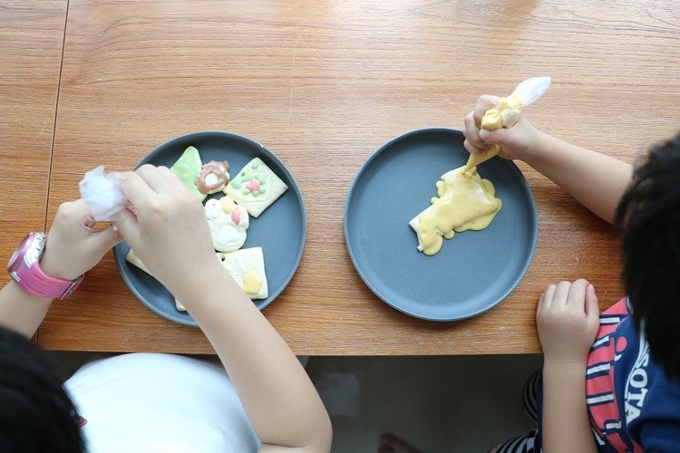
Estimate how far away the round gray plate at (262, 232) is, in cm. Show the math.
Endpoints: (194, 133), (194, 327)
True size ≈ 29.7 cm
Size in the image = 327 − 133 = 194 px
Focal length ≈ 530 px
Distance from the camera = focal length × true size ÷ size in the image = 530 × 29.7 ÷ 194 = 81.1 cm
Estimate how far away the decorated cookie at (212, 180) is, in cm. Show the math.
Endpoints: (212, 160), (212, 194)
True size ≈ 5.1 cm
Size in the image = 194 − 160 = 34 px
Distance from the camera = focal length × true size ÷ size in the image = 530 × 5.1 ÷ 34 = 79.5 cm
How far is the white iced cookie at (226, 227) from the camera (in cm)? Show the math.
Endpoints: (227, 195), (226, 252)
True size ≈ 8.6 cm
Size in the image = √((227 − 226)² + (252 − 195)²) = 57 px
Distance from the camera = focal length × true size ÷ size in the image = 530 × 8.6 ÷ 57 = 80.0 cm
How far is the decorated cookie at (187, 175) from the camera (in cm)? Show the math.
Endpoints: (174, 163), (206, 196)
True size ≈ 7.1 cm
Size in the image = √((206 − 174)² + (196 − 163)²) = 46 px
Distance from the camera = focal length × true size ÷ size in the image = 530 × 7.1 ÷ 46 = 81.8 cm
